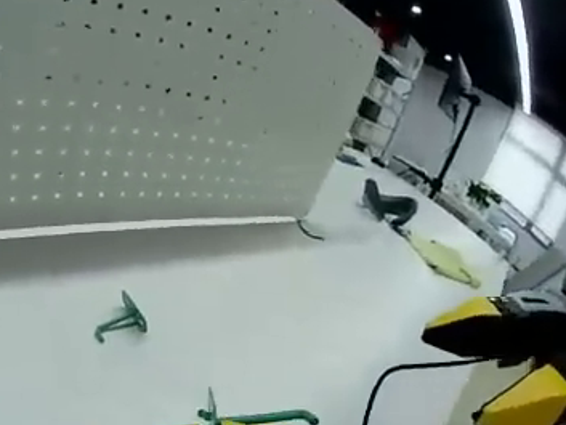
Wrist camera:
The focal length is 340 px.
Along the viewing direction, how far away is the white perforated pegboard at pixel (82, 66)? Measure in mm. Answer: Close to 254 mm.
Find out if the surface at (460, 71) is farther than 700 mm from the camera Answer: Yes
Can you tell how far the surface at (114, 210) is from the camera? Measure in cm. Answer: 36.3 cm.
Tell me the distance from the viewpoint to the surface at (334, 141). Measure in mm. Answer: About 578 mm from the camera.
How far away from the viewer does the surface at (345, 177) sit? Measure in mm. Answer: 1206 mm from the camera.
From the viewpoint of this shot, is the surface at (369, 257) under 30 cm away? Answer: No
